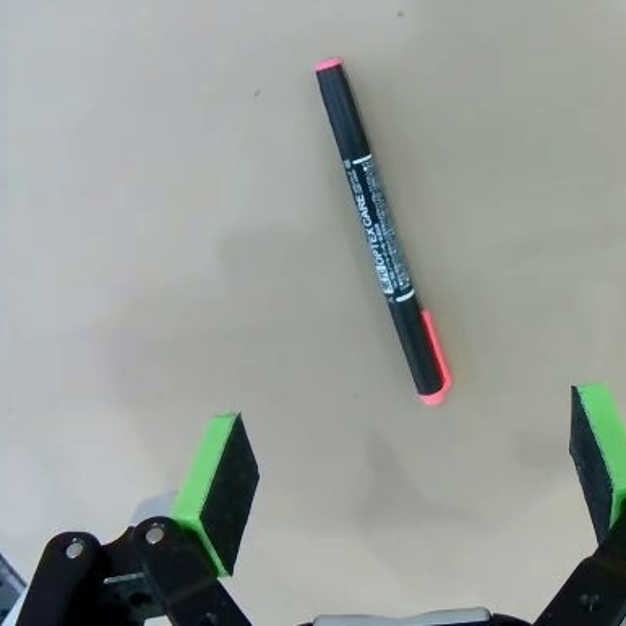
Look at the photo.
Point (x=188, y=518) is 127 millimeters above the table.
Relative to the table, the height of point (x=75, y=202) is 0 millimeters.
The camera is 199 millimeters above the table.
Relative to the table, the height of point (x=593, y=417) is 95 millimeters.
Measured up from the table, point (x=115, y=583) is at 146 millimeters.
